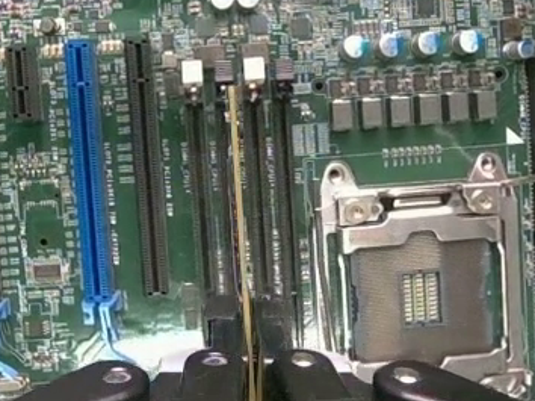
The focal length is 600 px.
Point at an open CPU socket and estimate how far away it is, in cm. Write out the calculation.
Pixel: (423, 282)
Opposite edges: (313, 280), (522, 274)
Apparent size = √((522 - 313)² + (280 - 274)²) = 209 px
Actual size ≈ 7.8 cm
Depth = focal length · actual size / apparent size = 600 · 7.8 / 209 = 22.4 cm
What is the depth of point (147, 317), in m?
0.21
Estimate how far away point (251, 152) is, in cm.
21.3
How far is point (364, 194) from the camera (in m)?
0.21
